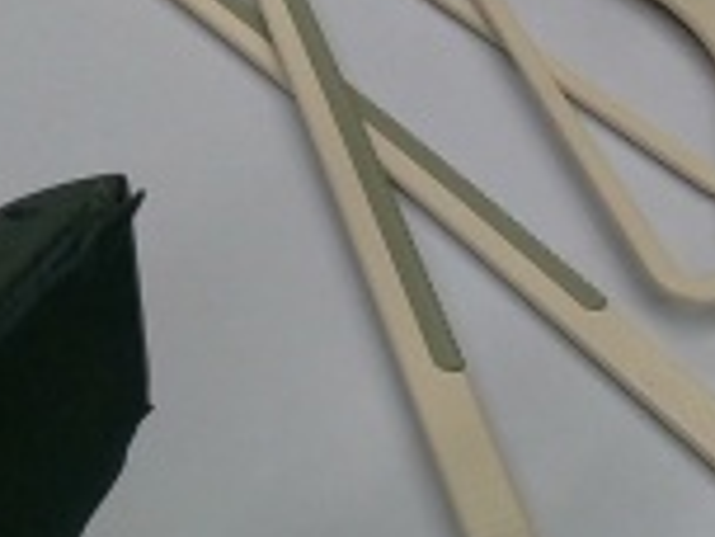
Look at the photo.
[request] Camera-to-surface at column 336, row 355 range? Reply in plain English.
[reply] Depth: 21.3 centimeters.
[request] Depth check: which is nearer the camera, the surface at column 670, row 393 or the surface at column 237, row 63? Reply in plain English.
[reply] Looks like the surface at column 670, row 393.
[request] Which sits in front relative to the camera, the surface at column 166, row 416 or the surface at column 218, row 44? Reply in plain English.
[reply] The surface at column 166, row 416 is the nearer one.
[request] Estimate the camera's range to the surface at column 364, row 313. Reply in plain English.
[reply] Roughly 21.9 centimeters from the viewpoint.
